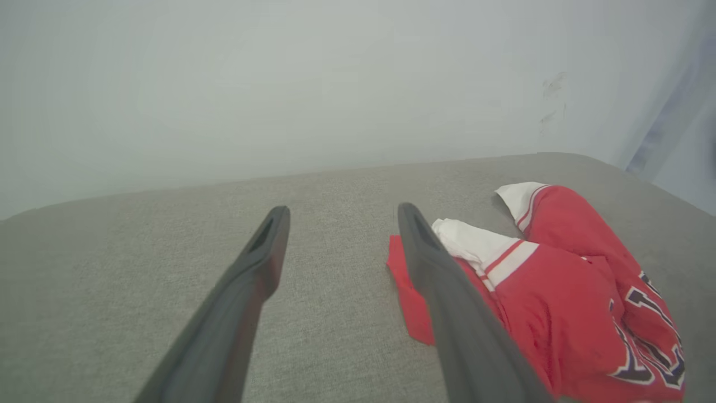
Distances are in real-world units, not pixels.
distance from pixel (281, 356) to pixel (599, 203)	480 millimeters
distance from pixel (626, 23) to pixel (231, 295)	1061 millimeters
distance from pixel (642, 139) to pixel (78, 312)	1486 millimeters
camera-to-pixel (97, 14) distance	396 millimeters
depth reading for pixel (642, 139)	931 millimeters
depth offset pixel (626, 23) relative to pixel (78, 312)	443 millimeters
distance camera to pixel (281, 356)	201 millimeters
